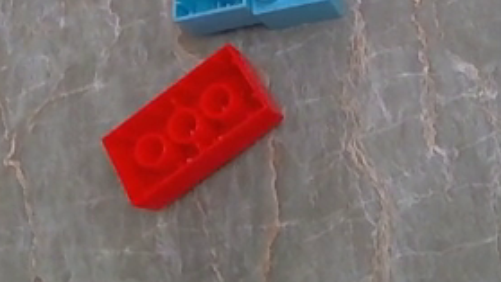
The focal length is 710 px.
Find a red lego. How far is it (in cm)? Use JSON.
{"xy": [191, 126], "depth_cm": 27.4}
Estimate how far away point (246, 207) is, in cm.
27.1
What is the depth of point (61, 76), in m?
0.321
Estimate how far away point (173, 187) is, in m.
0.271
